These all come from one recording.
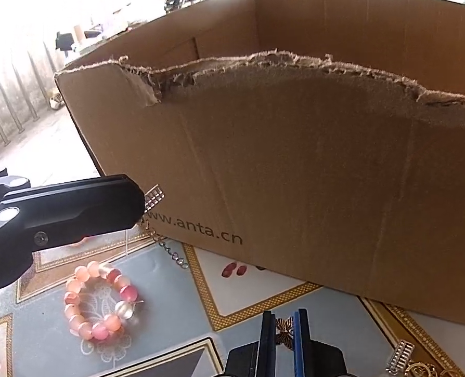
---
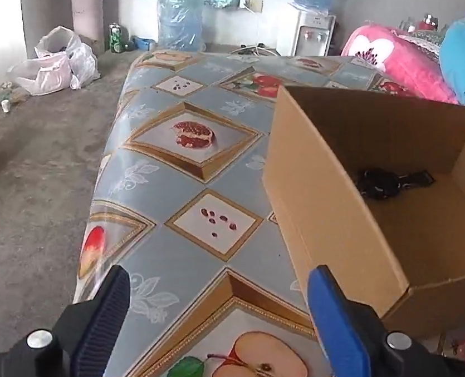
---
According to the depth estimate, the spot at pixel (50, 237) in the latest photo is 843 mm from the camera.
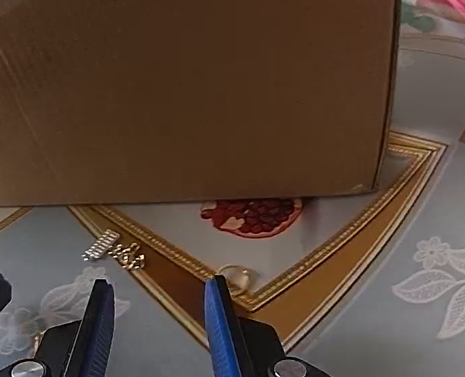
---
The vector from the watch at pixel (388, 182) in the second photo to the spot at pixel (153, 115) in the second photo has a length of 313 mm.
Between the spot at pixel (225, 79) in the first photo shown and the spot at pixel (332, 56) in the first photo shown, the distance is 229 mm.
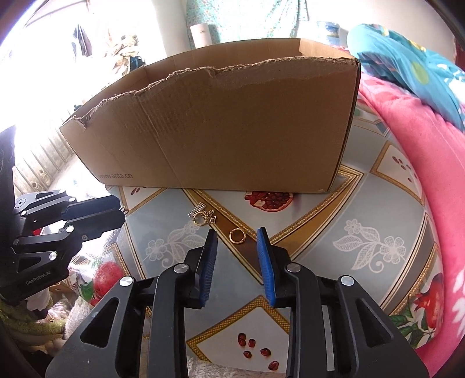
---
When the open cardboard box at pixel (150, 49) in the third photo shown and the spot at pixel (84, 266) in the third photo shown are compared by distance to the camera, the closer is the open cardboard box at pixel (150, 49) in the third photo shown.
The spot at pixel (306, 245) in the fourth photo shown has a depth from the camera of 124 mm.
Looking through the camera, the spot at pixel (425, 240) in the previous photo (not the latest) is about 148 mm away.
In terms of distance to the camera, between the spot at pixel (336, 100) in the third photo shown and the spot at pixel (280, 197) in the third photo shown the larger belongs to the spot at pixel (280, 197) in the third photo shown.
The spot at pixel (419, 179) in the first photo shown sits 82 mm from the camera.
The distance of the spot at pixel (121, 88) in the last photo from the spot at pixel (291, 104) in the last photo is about 293 mm.
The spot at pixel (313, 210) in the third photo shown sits 175 mm from the camera.
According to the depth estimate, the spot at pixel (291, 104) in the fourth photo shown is 90 mm from the camera.
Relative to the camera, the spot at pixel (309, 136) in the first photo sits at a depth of 92 mm.
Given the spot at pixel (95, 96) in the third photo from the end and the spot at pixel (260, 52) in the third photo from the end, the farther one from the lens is the spot at pixel (260, 52) in the third photo from the end.
